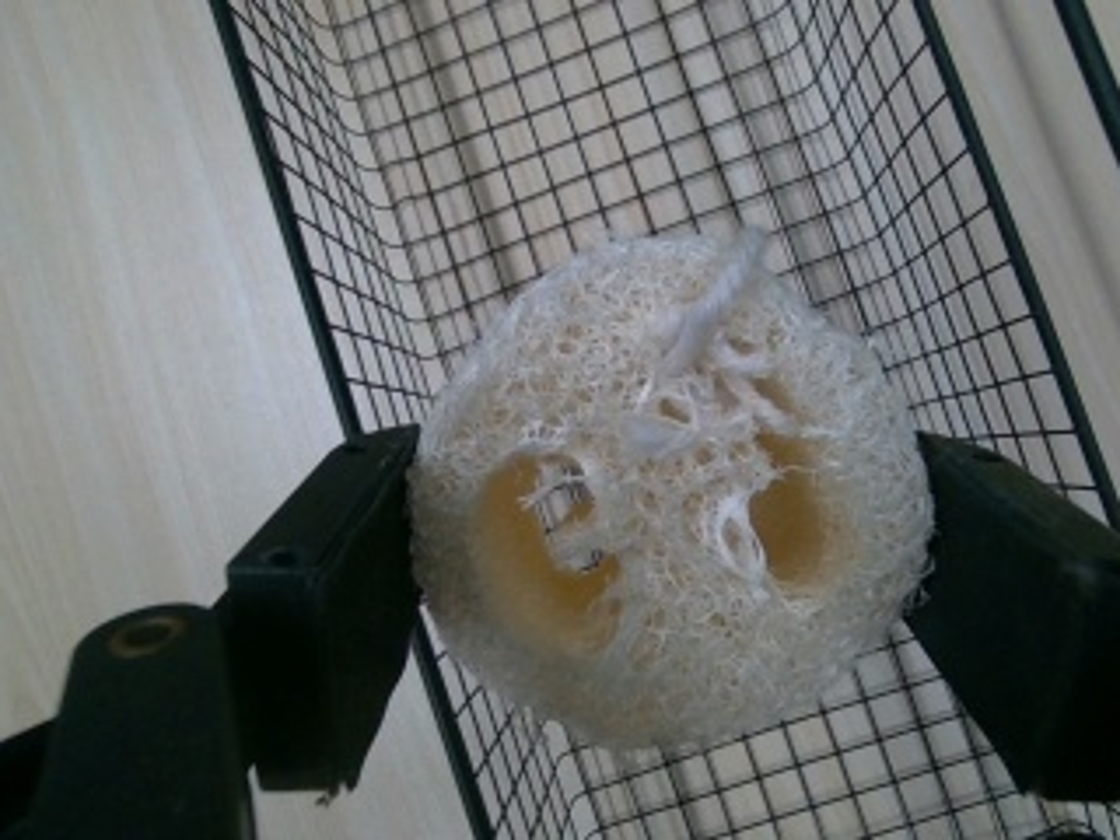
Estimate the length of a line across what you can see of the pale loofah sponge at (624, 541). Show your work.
Actual size: about 5.4 cm
Endpoints: (486, 680), (835, 331)
Size in the image = sqrt((835 - 486)^2 + (680 - 331)^2) = 494 px
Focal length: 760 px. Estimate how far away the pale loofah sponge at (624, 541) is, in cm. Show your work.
Depth = focal length * actual size / size in the image = 760 * 5.4 / 494 = 8.3 cm
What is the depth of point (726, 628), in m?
0.078
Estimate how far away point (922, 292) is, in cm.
23.1
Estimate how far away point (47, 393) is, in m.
0.261
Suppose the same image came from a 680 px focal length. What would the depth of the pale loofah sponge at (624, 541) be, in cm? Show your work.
Depth = focal length * actual size / size in the image = 680 * 5.4 / 494 = 7.4 cm
